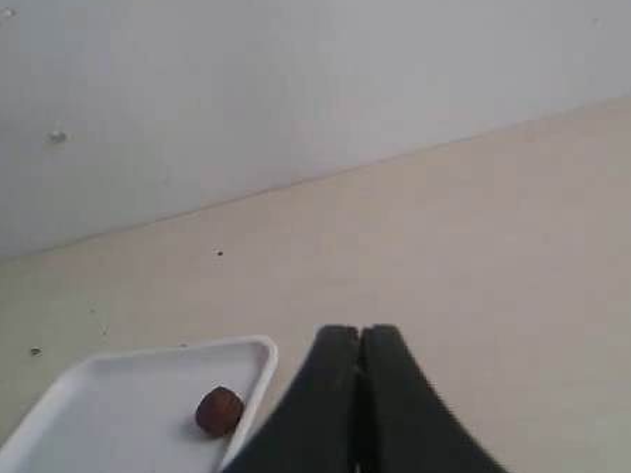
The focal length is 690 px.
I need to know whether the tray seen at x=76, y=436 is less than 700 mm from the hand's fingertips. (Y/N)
Y.
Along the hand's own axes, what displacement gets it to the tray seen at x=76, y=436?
184 mm left, 252 mm down, 283 mm forward.
